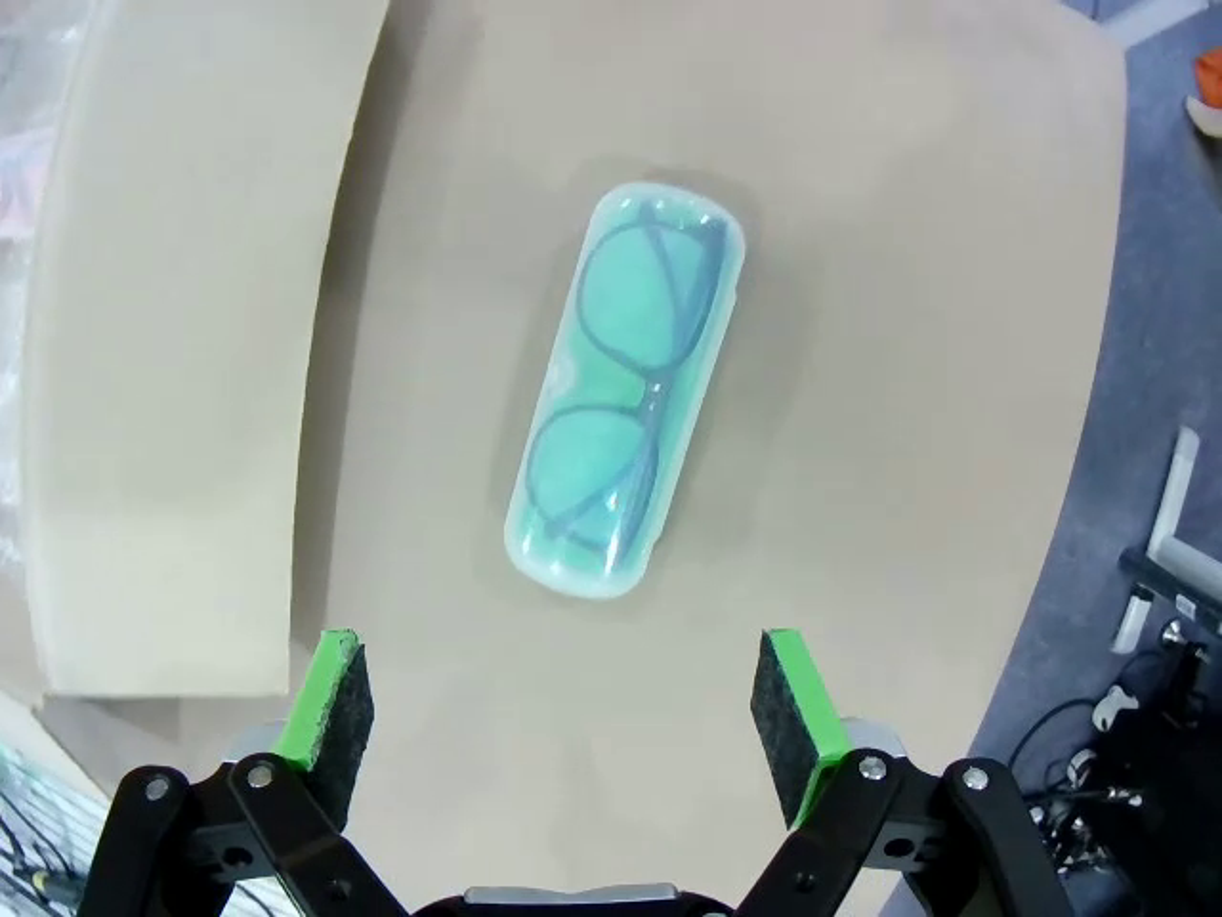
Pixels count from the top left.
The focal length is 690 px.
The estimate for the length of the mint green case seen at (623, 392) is 16 centimeters.
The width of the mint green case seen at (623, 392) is 6 centimeters.
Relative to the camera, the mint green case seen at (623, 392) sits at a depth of 26 centimeters.
